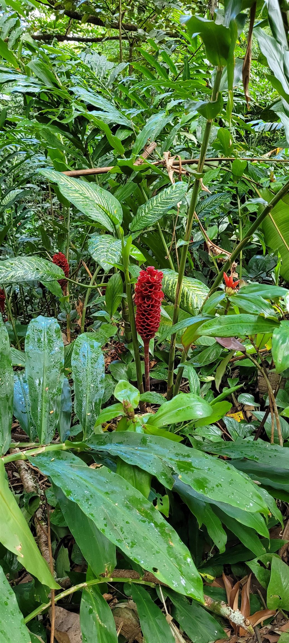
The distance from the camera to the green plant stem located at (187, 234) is 103.9 cm.
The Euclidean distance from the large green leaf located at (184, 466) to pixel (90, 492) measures 18.5 cm.
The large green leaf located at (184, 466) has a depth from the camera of 83.4 cm.
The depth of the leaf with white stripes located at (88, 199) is 99.9 cm.
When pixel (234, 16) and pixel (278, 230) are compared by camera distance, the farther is pixel (278, 230).
